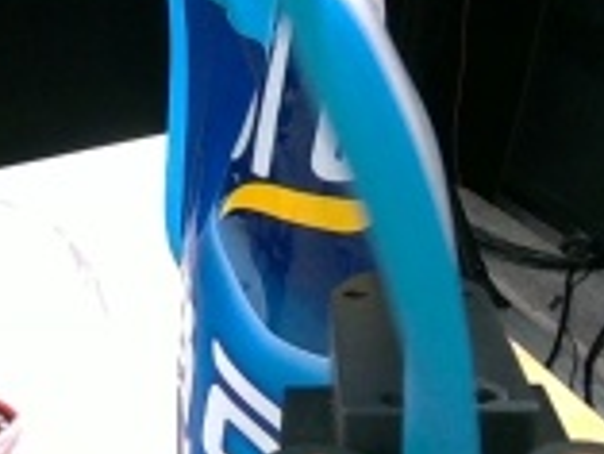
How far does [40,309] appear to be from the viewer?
0.465 m

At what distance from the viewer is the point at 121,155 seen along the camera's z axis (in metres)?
0.663

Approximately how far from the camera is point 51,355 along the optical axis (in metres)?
0.466

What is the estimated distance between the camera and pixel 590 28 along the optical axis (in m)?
1.525

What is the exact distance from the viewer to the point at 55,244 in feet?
1.358

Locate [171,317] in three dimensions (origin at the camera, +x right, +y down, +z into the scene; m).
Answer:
(-0.079, 0.056, 0.510)

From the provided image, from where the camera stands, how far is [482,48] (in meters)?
1.547

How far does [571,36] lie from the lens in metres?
1.558

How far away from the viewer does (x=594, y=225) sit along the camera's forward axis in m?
1.693

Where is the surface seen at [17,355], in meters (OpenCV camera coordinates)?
(-0.158, 0.073, 0.469)

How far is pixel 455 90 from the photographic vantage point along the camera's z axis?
1.594 meters
